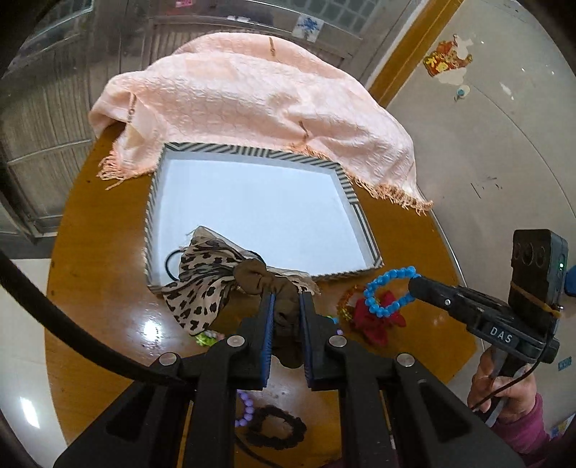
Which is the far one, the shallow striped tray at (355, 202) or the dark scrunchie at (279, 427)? the shallow striped tray
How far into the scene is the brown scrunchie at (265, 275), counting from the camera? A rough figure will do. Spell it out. one hundred thirty millimetres
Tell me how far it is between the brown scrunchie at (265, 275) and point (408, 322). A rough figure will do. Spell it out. three hundred thirty-three millimetres
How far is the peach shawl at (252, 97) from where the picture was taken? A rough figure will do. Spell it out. three hundred twenty-six millimetres
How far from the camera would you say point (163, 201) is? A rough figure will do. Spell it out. two hundred seventy-four millimetres
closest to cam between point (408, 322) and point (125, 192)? point (125, 192)
